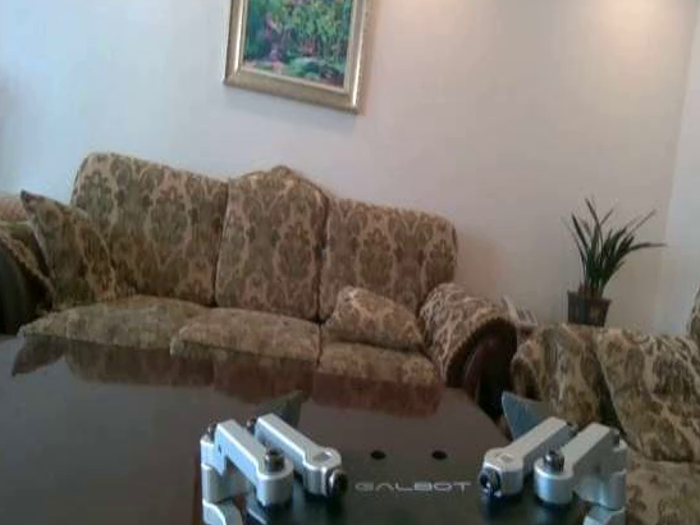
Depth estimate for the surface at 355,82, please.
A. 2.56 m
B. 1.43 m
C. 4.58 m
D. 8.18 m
A. 2.56 m
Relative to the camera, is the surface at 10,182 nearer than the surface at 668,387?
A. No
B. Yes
A. No
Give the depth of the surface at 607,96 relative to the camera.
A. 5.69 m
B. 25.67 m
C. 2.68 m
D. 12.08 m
C. 2.68 m
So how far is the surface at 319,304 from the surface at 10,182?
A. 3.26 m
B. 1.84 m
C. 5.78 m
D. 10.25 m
B. 1.84 m
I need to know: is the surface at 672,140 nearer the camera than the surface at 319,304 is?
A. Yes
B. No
B. No
